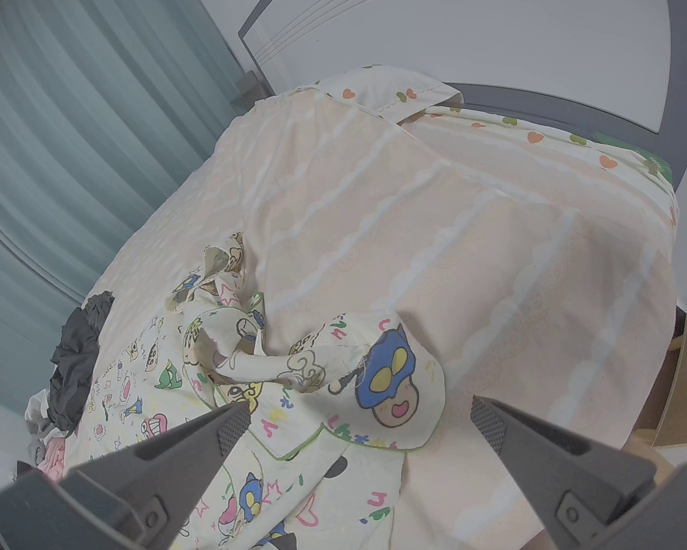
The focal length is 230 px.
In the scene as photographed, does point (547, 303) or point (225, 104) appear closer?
point (547, 303)

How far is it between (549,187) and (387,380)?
252 mm

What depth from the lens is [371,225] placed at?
0.234m

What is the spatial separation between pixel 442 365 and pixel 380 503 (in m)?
0.094

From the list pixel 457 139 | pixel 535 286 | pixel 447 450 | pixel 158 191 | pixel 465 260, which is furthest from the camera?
pixel 158 191

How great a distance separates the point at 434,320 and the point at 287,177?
0.271 m

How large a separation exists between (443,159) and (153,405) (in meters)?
0.445

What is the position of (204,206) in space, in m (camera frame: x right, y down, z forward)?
(-0.319, -0.159, 0.486)

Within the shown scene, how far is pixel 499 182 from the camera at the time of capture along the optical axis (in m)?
0.219

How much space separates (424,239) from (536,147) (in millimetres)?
224

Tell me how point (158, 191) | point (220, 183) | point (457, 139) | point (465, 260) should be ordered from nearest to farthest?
1. point (465, 260)
2. point (457, 139)
3. point (220, 183)
4. point (158, 191)

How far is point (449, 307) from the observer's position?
15.8 cm

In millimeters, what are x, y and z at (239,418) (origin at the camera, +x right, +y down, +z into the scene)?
(-42, 56, 79)

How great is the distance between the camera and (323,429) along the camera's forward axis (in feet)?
0.398

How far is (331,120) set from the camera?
30.9 cm

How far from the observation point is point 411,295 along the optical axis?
177 mm

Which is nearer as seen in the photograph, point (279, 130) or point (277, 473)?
point (277, 473)

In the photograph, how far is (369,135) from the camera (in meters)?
0.280

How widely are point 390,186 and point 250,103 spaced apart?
4.210 ft

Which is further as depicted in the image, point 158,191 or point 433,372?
point 158,191

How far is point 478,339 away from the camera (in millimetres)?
137

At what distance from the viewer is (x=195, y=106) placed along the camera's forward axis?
42.79 inches

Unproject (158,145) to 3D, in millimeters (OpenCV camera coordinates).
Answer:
(-1064, -750, 1039)
